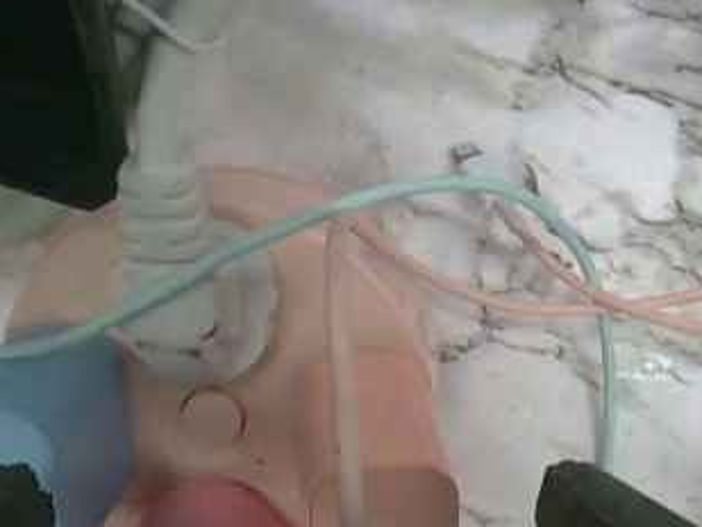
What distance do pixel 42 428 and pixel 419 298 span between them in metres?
0.111

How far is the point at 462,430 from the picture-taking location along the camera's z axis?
0.779ft

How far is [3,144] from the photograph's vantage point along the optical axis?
5.54 inches

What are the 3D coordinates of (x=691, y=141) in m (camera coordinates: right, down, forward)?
(0.088, -0.031, 0.236)

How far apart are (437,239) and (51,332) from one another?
0.342 feet

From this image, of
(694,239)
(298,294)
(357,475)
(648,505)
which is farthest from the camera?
(694,239)

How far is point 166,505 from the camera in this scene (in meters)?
0.189

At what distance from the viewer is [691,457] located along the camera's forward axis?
23.5 cm

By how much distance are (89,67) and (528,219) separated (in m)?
0.138

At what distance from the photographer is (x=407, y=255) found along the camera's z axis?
235mm

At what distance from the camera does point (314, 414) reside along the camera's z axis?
16.9cm

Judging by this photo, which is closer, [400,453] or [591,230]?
[400,453]

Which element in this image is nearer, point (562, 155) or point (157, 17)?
point (157, 17)

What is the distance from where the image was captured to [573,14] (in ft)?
0.780

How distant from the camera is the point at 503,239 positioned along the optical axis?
238mm

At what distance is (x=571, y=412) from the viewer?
0.237 metres

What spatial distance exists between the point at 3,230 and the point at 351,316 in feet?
0.248

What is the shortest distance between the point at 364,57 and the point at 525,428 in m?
0.106

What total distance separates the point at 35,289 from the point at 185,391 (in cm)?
3.8

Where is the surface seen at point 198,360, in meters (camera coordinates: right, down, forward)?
(-0.029, 0.019, 0.171)

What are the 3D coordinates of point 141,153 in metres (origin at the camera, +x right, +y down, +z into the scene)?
(-0.034, -0.018, 0.147)

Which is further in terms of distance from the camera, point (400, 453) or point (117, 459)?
point (117, 459)

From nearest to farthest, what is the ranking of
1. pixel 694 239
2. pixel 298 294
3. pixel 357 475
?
1. pixel 357 475
2. pixel 298 294
3. pixel 694 239
